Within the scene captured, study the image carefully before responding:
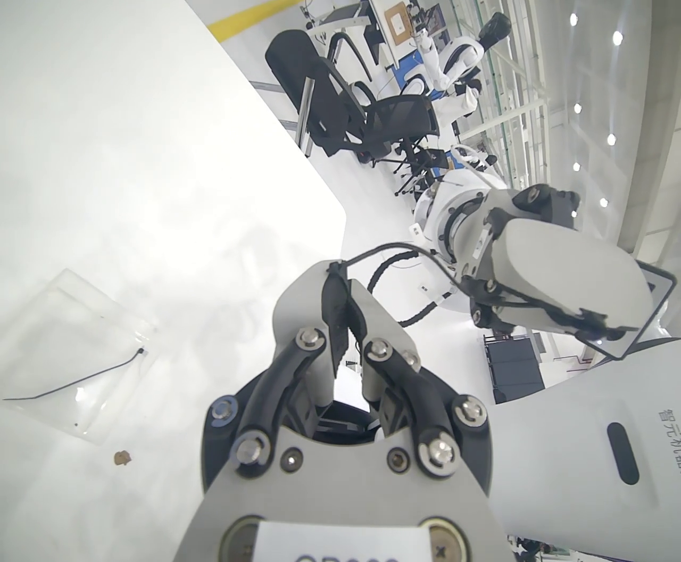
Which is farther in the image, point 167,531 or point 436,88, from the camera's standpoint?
point 436,88

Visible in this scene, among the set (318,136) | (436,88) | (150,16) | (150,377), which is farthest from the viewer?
(436,88)

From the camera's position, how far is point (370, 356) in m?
0.085

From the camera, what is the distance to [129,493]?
193mm

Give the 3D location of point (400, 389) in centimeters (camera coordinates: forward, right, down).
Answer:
(7.5, 1.6, 3.2)

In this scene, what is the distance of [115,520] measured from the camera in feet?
0.589

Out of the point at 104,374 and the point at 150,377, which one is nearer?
the point at 104,374

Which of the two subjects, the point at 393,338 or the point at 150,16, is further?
the point at 150,16

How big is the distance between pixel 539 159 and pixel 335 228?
666.6 centimetres

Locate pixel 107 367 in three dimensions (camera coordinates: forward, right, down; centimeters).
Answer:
(20.7, -20.5, 7.4)

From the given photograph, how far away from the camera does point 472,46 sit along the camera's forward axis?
1872 mm

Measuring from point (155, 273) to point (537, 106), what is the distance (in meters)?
6.831

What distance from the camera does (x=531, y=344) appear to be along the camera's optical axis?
14.728ft

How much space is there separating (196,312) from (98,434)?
0.133 meters

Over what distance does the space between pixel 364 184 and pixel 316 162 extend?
0.846 meters

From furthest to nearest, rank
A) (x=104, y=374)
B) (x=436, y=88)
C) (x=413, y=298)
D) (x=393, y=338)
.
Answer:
(x=413, y=298), (x=436, y=88), (x=104, y=374), (x=393, y=338)

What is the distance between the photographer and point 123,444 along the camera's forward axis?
20.1cm

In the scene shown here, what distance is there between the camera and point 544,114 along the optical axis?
15.418 feet

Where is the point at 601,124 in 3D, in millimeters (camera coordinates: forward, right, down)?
(3909, 4361, -2680)

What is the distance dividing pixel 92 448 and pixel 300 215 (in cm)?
43.0

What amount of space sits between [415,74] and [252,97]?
8.256ft

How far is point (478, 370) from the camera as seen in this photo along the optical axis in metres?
4.482

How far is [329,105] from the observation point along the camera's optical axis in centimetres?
110.6
